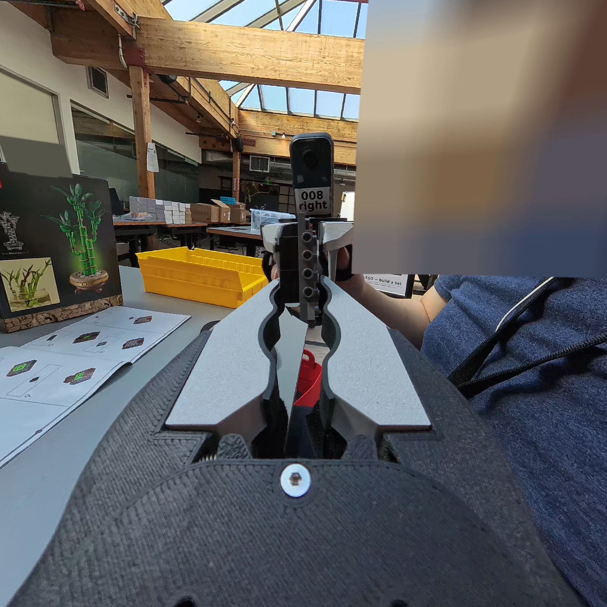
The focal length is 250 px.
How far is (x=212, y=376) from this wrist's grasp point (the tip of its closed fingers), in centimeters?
8.8

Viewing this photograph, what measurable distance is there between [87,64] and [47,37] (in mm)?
518

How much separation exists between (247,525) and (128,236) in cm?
365.9

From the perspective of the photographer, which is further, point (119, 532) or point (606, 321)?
point (606, 321)

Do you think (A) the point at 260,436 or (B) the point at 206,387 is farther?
(A) the point at 260,436

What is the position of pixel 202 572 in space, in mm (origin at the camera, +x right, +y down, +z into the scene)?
(-16, 42, 40)

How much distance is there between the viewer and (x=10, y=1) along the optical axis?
3256mm

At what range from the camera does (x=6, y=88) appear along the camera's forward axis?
337.2 cm

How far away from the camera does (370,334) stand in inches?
3.65

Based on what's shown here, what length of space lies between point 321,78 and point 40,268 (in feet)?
15.31

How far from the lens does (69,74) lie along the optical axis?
4.09 meters

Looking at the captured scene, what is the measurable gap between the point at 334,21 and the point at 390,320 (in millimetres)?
6823

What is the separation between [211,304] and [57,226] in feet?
1.04

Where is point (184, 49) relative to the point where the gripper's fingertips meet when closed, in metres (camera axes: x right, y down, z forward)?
(-1.739, -3.693, 3.560)

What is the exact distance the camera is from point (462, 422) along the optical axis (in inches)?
2.53

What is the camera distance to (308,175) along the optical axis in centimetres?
26.9

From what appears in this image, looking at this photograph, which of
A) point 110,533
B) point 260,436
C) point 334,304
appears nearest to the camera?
point 110,533

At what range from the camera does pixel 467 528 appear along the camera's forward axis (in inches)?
1.73

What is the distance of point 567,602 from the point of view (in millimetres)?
40

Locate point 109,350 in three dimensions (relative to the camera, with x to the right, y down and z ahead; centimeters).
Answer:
(-30.8, 7.5, 40.6)

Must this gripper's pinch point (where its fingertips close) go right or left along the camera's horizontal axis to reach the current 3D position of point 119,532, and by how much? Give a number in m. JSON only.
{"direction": "left", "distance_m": 0.031}

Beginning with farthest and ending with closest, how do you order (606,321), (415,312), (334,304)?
(415,312)
(606,321)
(334,304)

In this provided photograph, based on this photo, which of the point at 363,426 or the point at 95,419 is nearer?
the point at 363,426

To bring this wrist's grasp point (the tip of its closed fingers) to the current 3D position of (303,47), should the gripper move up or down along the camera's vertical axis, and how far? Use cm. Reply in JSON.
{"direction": "up", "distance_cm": 363.0}

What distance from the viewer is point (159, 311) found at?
22.71 inches

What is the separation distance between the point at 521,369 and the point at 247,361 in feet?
0.67

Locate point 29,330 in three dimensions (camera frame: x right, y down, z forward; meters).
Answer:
(-0.472, 0.046, 0.438)
